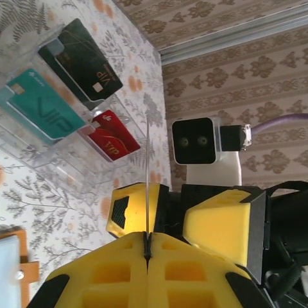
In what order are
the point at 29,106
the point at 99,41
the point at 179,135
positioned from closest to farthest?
1. the point at 179,135
2. the point at 29,106
3. the point at 99,41

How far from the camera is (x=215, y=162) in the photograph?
21.8cm

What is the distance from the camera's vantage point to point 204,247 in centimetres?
13.5

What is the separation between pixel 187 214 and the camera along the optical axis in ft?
0.46

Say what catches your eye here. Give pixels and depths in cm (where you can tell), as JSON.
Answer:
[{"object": "clear tray", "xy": [56, 164]}, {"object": "teal card", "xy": [40, 109], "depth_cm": 26.5}, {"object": "red card", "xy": [111, 136], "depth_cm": 34.1}, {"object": "black card", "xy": [80, 61], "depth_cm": 27.0}]

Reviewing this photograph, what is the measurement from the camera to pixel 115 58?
531 mm

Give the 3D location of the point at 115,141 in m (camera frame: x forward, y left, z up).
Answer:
(0.351, 0.054, 0.018)

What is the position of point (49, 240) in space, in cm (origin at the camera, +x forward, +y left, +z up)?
(31.7, 13.5, -11.2)

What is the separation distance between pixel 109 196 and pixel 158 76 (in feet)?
1.50

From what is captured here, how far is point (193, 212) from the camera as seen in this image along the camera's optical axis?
0.14 meters

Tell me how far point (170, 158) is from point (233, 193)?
61.8 centimetres

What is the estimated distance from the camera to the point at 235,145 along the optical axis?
0.21 metres

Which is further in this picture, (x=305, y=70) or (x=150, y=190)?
(x=305, y=70)

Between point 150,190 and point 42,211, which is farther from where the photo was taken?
point 42,211

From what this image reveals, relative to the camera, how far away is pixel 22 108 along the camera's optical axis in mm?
256

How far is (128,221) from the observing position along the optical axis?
177 millimetres

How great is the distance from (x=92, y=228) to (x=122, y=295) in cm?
36.7
